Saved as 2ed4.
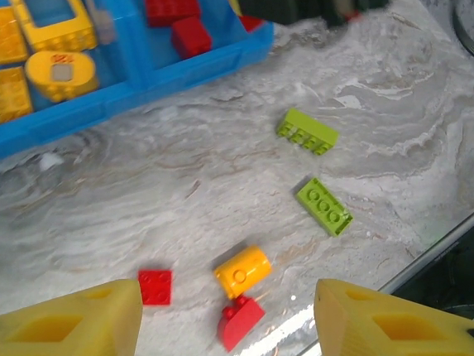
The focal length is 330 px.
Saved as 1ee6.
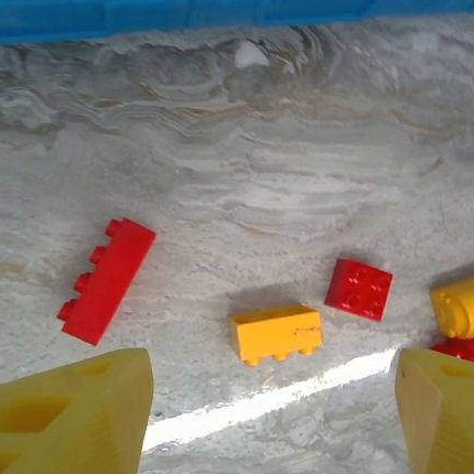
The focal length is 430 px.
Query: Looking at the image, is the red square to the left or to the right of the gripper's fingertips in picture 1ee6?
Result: right
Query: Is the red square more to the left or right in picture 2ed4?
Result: left
